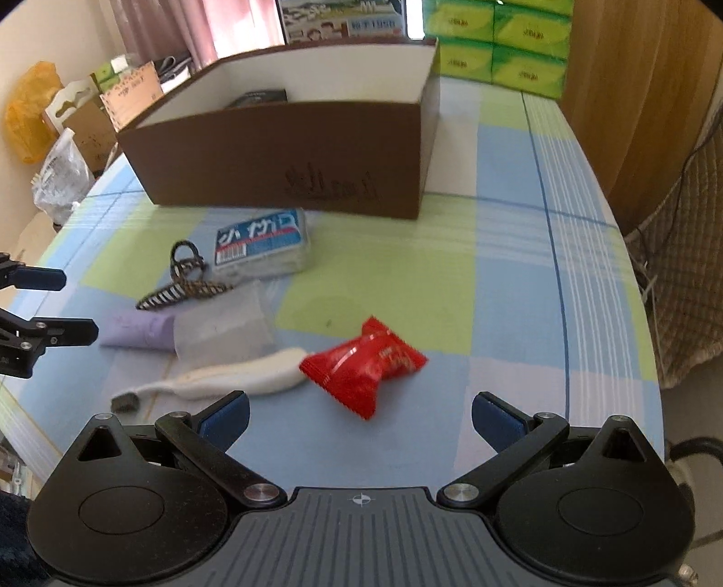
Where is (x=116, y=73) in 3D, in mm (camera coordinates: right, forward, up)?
(-1002, 906, 924)

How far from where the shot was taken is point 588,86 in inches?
19.72

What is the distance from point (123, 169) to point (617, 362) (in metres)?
0.720

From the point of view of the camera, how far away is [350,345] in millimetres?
202

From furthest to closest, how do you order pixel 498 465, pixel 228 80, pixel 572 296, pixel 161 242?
1. pixel 228 80
2. pixel 161 242
3. pixel 572 296
4. pixel 498 465

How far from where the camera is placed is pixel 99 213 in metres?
0.396

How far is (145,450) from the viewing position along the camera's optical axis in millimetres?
71

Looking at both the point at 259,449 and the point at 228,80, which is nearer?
the point at 259,449

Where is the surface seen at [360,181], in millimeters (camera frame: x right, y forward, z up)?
(-1, 282, 96)

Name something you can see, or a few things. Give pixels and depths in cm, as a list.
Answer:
- red wrapped candy [364,364]: 19.4 cm

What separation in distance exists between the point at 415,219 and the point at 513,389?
17.1 cm

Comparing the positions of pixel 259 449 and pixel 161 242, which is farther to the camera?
pixel 161 242

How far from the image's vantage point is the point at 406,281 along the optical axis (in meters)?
0.264

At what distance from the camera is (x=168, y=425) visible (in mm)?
76

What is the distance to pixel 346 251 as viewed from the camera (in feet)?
0.948

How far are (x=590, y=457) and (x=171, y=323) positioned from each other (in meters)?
0.263

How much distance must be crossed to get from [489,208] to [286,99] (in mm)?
350

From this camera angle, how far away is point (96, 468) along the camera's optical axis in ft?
0.161
